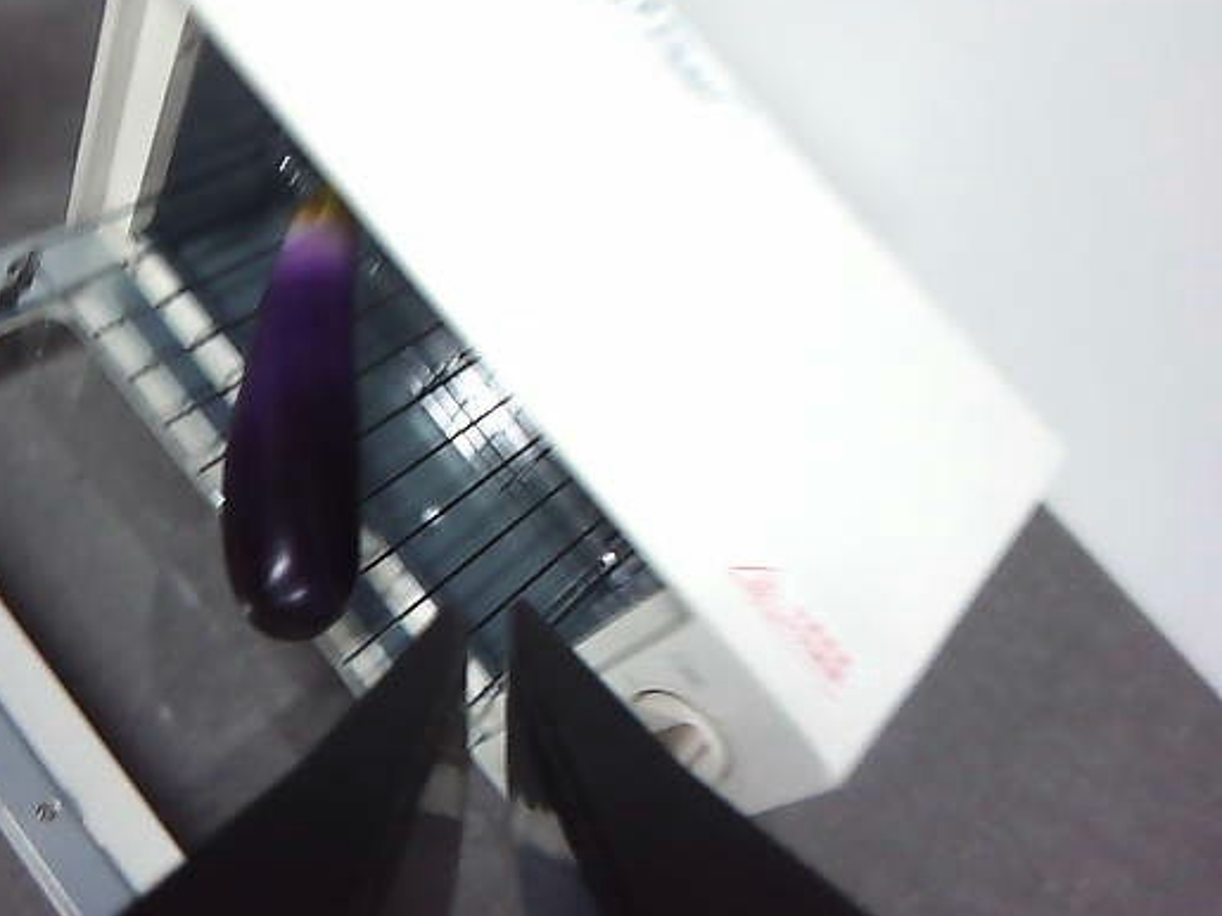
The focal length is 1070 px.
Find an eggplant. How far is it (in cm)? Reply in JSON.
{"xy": [290, 449], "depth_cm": 38.0}
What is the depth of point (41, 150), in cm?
54.8
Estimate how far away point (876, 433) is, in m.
0.39
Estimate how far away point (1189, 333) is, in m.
0.62
